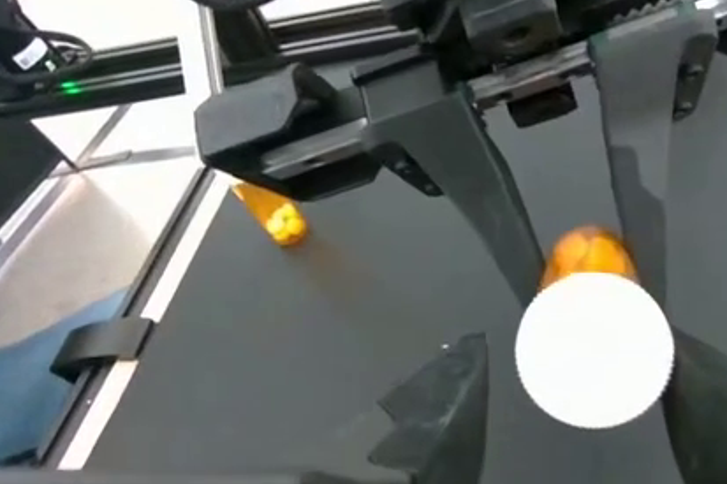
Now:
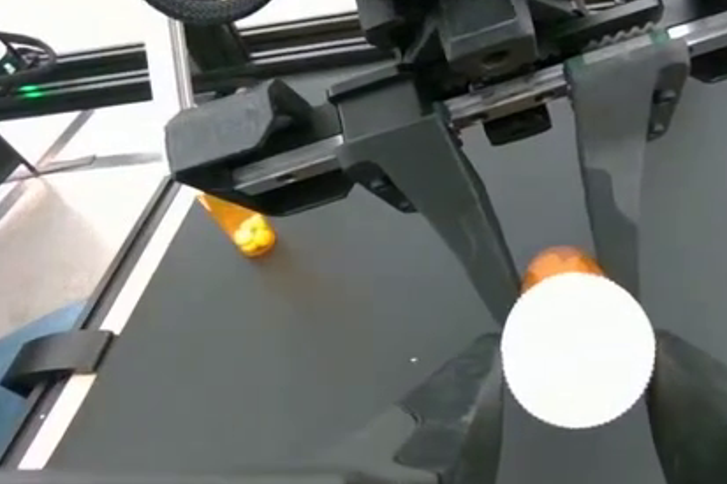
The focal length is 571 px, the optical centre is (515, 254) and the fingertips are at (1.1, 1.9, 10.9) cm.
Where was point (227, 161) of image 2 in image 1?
[255, 144]
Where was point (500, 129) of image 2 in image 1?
[526, 110]
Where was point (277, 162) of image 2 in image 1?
[304, 146]
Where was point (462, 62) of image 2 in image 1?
[483, 39]
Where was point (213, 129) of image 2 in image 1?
[241, 113]
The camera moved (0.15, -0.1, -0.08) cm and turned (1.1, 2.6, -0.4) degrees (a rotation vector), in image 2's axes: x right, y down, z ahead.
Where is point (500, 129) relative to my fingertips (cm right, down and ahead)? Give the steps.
Same point in image 1: (526, 110)
Lens distortion: small
Corrected for the turn = (526, 110) rotated by (-1.1, -2.6, 0.4) degrees = (501, 122)
Parallax in y = 122 − 129 = -7 px, too small to triangulate
Depth ≈ 18.4 cm
Right of the camera = (x − centre x) × depth ÷ focal length = (500 − 515) × 18.4 ÷ 571 = -0.5 cm
Down from the camera = (y − centre y) × depth ÷ focal length = (129 − 254) × 18.4 ÷ 571 = -4.0 cm
Offset = (right, down, depth) − fingertips = (-0.5, -4.0, 18.4) − (1.1, 1.9, 10.9) = (-1.6, -5.9, 7.5) cm
Between the fingers? no
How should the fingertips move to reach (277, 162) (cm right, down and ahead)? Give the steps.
Same point in image 1: (304, 146)
Lens distortion: small
Corrected for the turn = (304, 146) rotated by (-1.1, -2.6, 0.4) degrees = (276, 154)
Parallax in y = 154 − 162 = -8 px, too small to triangulate
Depth ≈ 16.5 cm
Right of the camera = (x − centre x) × depth ÷ focal length = (277 − 515) × 16.5 ÷ 571 = -6.9 cm
Down from the camera = (y − centre y) × depth ÷ focal length = (162 − 254) × 16.5 ÷ 571 = -2.7 cm
Offset = (right, down, depth) − fingertips = (-6.9, -2.7, 16.5) − (1.1, 1.9, 10.9) = (-8.0, -4.6, 5.6) cm
Between the fingers? no
